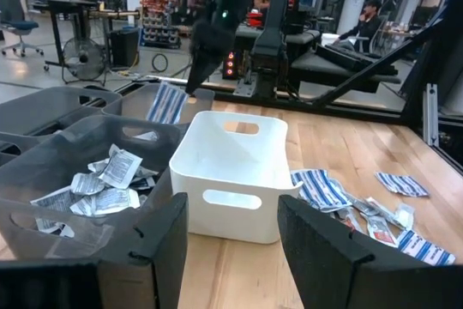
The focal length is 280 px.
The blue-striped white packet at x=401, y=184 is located 444 millimeters from the end effector's fingertips.
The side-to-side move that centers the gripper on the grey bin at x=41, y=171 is 206 millimeters left.
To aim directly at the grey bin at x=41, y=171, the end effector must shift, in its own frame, down.
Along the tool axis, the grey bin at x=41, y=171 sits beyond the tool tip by 197 millimeters.
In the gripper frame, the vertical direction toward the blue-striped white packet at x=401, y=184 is down.
